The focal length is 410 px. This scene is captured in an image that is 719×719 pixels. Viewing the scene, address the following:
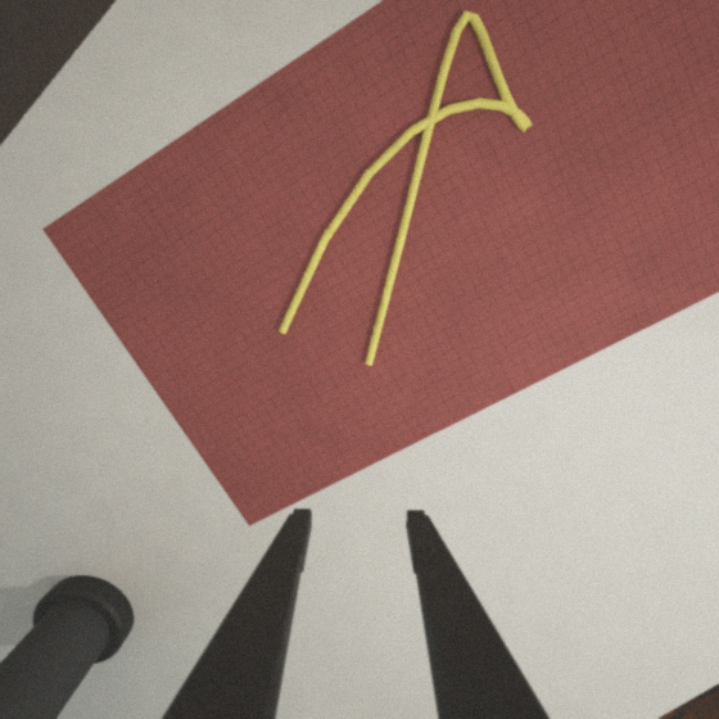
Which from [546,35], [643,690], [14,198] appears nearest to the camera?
[546,35]

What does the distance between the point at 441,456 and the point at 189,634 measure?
0.319 m

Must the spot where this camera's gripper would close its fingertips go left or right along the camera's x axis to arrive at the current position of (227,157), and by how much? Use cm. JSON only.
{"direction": "left", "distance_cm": 10.1}

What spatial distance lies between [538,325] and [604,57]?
0.638ft

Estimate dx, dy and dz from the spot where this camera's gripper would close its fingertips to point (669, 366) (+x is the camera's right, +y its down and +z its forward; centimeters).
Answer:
(25.8, -4.3, 21.7)

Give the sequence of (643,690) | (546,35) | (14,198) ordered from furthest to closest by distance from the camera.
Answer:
(643,690) > (14,198) > (546,35)

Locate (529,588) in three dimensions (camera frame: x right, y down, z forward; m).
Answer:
(0.164, 0.221, 0.399)

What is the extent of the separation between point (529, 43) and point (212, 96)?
0.762 feet

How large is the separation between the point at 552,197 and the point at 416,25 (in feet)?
0.516

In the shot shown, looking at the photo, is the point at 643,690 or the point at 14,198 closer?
the point at 14,198

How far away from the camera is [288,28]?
0.973ft

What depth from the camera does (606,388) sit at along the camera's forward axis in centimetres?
35.1

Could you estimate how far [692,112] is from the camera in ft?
0.988

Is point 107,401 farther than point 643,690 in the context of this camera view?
No

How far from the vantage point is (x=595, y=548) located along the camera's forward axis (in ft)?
1.269

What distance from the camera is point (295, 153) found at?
31.5cm

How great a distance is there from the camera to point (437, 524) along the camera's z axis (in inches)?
15.18

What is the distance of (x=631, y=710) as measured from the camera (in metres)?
0.429

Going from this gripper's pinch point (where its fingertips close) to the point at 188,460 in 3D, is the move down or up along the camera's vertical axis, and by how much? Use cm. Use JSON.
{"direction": "down", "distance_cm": 4.3}

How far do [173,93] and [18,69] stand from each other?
484 mm

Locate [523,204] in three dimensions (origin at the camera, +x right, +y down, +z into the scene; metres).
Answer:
(0.126, -0.119, 0.319)

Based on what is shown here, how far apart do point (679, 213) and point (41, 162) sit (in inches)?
19.45

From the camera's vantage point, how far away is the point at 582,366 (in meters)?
0.347

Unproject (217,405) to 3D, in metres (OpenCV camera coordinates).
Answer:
(-0.125, 0.040, 0.364)

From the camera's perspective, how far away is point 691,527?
37.9cm

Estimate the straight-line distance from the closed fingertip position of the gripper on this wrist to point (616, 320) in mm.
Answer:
307
